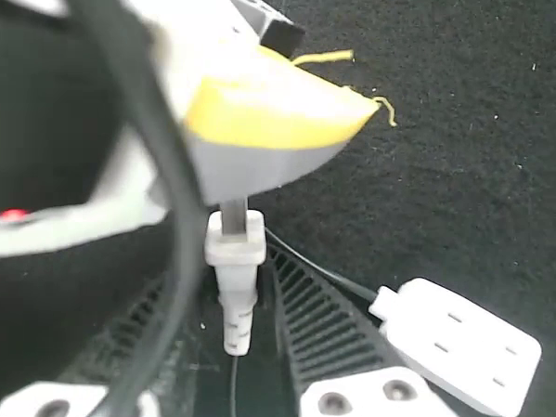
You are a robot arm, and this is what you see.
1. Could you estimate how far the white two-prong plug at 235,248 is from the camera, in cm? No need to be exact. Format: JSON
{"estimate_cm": 11}
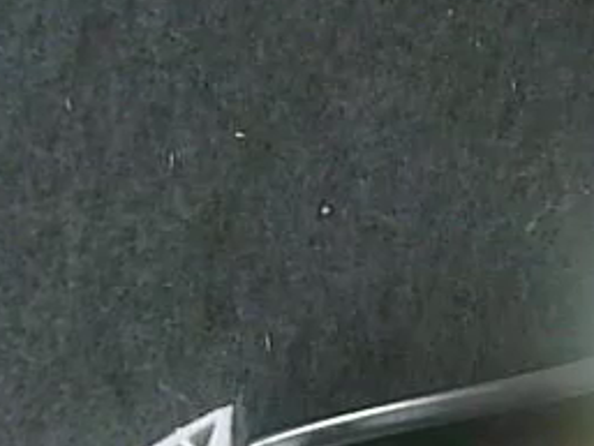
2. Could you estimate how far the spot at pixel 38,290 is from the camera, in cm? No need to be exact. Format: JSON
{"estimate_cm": 16}
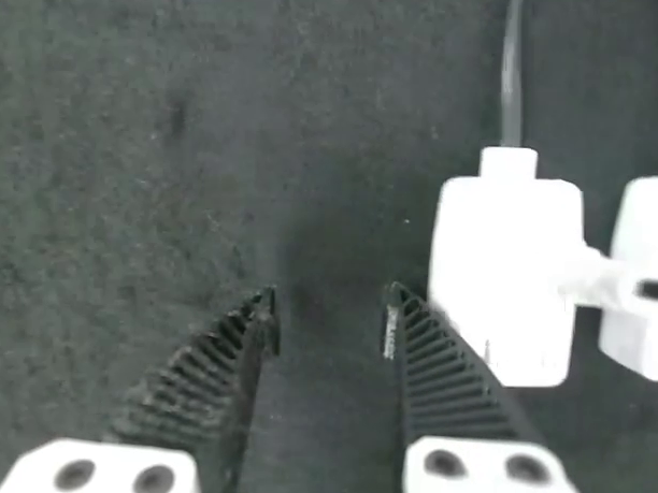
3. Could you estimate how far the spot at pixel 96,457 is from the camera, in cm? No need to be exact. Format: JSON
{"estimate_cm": 8}
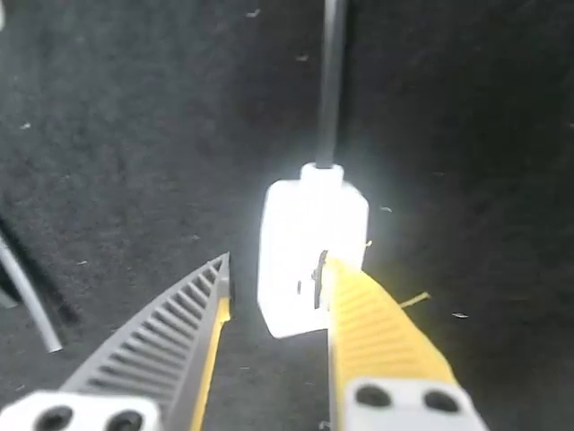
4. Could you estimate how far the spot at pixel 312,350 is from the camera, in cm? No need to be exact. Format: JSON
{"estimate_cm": 17}
